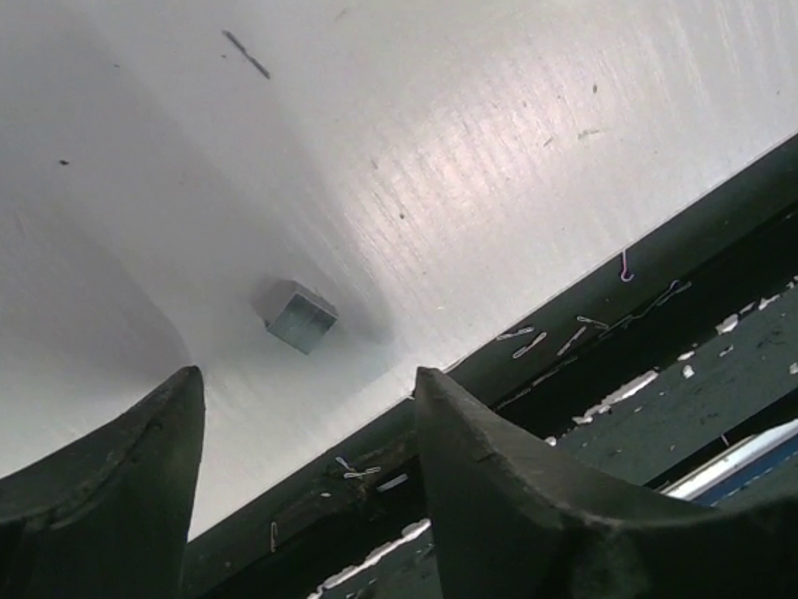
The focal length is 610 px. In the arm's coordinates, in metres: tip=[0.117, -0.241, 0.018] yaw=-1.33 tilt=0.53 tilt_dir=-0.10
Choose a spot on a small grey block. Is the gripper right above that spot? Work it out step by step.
Small grey block: pixel (302, 322)
Going straight down, the gripper lands at: (302, 361)
Offset right in the image ≈ -0.001 m
Offset up in the image ≈ 0.014 m
Image right, in the arm's axes = (cos(yaw), sin(yaw)) = (cos(-1.33), sin(-1.33)) = (0.238, -0.971)
Image up, in the arm's axes = (-sin(yaw), cos(yaw)) = (0.971, 0.238)
Move = offset right × image right + offset up × image up = -0.001 × (0.238, -0.971) + 0.014 × (0.971, 0.238) = (0.013, 0.004) m
New position = tip + move = (0.117, -0.241) + (0.013, 0.004) = (0.130, -0.237) m
Distance to move = √(0.013² + 0.004²) = 0.014 m
Lined up (within 0.02 m)? 0.014 < 0.02, so yes
